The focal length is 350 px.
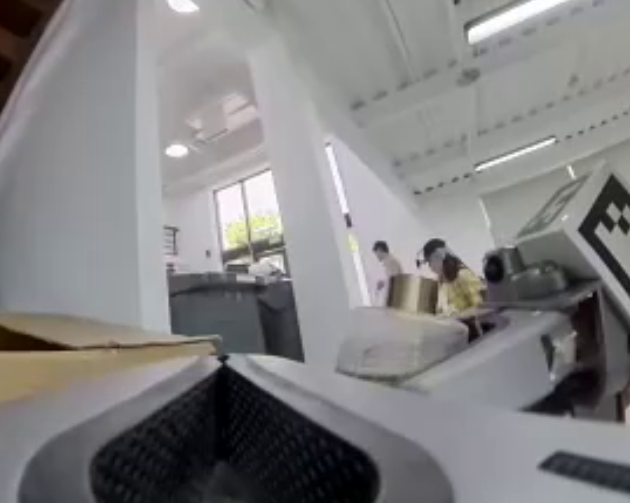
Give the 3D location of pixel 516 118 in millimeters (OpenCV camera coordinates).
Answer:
(2824, -1669, 4523)

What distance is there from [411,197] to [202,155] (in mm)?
3689

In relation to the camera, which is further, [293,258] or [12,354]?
[293,258]

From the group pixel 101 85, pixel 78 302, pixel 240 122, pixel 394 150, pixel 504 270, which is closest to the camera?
pixel 504 270

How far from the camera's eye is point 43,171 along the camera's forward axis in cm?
117.8

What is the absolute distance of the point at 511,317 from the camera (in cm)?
20.3

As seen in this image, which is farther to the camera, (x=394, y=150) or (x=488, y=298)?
(x=394, y=150)

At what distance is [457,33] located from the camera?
7.566ft

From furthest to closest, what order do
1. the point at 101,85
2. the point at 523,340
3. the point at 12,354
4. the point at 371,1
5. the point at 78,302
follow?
the point at 371,1 → the point at 101,85 → the point at 78,302 → the point at 12,354 → the point at 523,340

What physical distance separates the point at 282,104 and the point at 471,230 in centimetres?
506.1

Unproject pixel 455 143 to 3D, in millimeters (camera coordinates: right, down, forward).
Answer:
(2039, -1443, 4909)

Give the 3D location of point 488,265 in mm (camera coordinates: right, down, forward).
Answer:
(119, 12, 246)

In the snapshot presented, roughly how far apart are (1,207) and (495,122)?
537.5cm

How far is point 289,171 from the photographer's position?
5.627ft

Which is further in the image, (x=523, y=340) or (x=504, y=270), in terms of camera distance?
(x=504, y=270)

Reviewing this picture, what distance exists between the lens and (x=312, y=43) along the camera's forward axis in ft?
7.782

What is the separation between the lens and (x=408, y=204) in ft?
18.166

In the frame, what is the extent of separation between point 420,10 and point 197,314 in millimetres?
2554

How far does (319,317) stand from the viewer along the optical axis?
5.197 feet

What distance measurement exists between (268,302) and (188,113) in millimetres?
1870

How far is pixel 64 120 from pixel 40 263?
24.20 inches

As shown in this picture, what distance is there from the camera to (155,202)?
93.0cm

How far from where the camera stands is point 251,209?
131.50 inches
